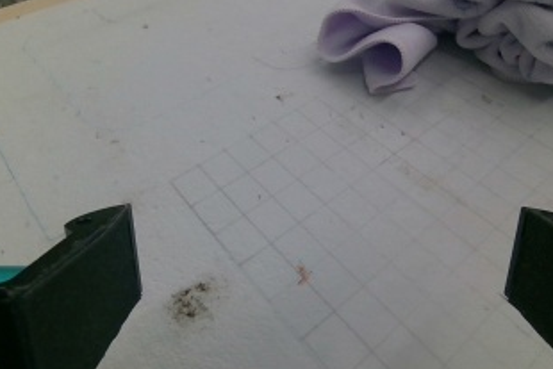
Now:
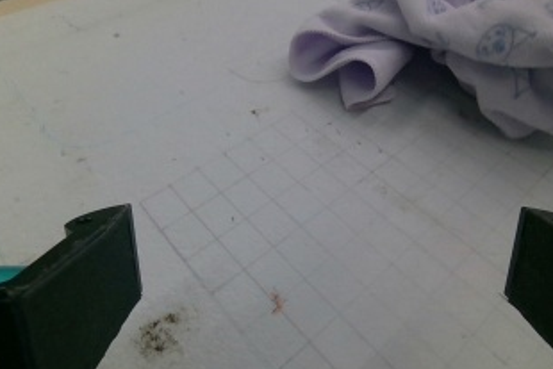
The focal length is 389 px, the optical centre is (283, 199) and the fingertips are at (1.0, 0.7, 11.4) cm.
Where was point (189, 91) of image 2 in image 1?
[216, 78]
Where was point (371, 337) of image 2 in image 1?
[395, 308]
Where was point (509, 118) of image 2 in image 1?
[532, 102]
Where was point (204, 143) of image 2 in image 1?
[230, 126]
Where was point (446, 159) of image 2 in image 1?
[469, 141]
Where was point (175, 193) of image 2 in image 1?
[204, 172]
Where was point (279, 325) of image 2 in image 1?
[305, 295]
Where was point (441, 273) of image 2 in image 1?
[464, 249]
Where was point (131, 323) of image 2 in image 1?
[161, 291]
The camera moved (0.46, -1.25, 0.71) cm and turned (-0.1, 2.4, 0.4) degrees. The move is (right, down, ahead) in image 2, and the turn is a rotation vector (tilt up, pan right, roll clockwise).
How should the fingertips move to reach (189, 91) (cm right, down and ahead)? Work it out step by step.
Match in image 1: (216, 78)
Lens distortion: small
With the camera's turn undone = (216, 78) rotated by (0.1, -2.4, -0.4) degrees = (198, 77)
Disparity in y = 77 - 91 = -14 px
Pixels from centre = 77 - 199 = -122 px
Depth = (focal length · move down - pixels from centre · move ahead) / disparity = (389 · (-1.25) - (-122) · 0.71) / (-14) = (-486.25 - (-86.62)) / (-14) = -399.63 / (-14) = 28.5 cm
Right of the camera = (x - centre x) · depth / focal length = (189 - 283) · 28.5 / 389 = -6.9 cm
Down from the camera = (y - centre y) · depth / focal length = (91 - 199) · 28.5 / 389 = -7.9 cm
Offset = (right, down, depth) - fingertips = (-6.9, -7.9, 28.5) - (1.0, 0.7, 11.4) = (-7.9, -8.6, 17.1) cm
If I closed now, would that point be between the fingertips? no
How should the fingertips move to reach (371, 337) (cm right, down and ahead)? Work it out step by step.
Match in image 1: (395, 308)
Lens distortion: small
With the camera's turn undone = (395, 308) rotated by (0.1, -2.4, -0.4) degrees = (378, 305)
Disparity in y = 305 - 337 = -32 px
Pixels from centre = 305 - 199 = 106 px
Depth = (focal length · move down - pixels from centre · move ahead) / disparity = (389 · (-1.25) - 106 · 0.71) / (-32) = (-486.25 - 75.26) / (-32) = -561.51 / (-32) = 17.5 cm
Right of the camera = (x - centre x) · depth / focal length = (371 - 283) · 17.5 / 389 = 4.0 cm
Down from the camera = (y - centre y) · depth / focal length = (337 - 199) · 17.5 / 389 = 6.2 cm
Offset = (right, down, depth) - fingertips = (4.0, 6.2, 17.5) - (1.0, 0.7, 11.4) = (3.0, 5.5, 6.1) cm
If I closed now, would that point be between the fingertips? no
